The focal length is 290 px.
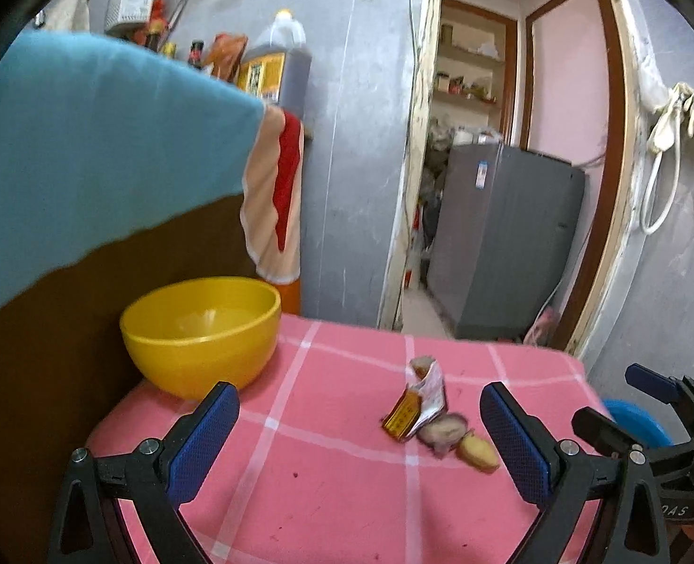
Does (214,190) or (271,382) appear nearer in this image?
(271,382)

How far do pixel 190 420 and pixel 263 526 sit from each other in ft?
0.313

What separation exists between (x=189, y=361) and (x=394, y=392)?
167 mm

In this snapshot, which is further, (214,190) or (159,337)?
(214,190)

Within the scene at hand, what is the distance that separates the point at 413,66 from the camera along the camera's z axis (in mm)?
483

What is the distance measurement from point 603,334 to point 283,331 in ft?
3.379

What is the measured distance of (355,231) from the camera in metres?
0.638

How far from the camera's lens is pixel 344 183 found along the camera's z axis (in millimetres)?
596

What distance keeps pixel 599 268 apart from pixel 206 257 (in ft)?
3.349

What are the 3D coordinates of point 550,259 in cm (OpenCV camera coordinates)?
(84.9, -11.0, 99.1)

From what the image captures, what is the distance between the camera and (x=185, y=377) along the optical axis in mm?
156

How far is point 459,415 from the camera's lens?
0.195 m

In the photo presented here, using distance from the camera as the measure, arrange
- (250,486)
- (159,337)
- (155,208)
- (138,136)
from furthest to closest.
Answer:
(159,337), (155,208), (250,486), (138,136)

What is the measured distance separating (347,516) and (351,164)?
0.594 m

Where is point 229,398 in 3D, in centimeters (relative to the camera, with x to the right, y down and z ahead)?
(-4.5, 4.3, 9.6)

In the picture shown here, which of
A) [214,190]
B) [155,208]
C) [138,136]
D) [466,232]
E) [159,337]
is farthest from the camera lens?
[466,232]

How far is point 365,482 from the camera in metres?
0.151

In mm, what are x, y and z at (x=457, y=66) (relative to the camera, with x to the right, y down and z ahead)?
(722, -1480, 1449)

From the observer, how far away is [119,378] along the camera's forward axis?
0.537 ft

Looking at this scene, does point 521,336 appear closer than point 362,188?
No

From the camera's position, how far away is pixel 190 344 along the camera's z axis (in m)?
0.147

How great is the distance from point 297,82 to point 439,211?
121.5cm

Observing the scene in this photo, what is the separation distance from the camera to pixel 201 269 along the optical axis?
0.280 m
